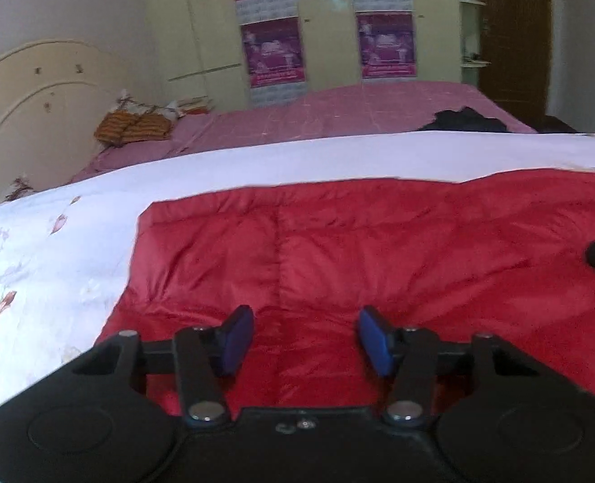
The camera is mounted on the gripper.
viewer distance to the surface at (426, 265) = 16.1cm
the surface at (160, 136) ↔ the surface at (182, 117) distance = 27.3cm
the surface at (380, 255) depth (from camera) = 16.6cm
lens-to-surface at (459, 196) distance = 19.7cm
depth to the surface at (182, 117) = 163.5cm
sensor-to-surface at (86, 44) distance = 113.9cm
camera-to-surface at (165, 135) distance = 144.2cm
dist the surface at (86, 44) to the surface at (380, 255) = 169.2cm
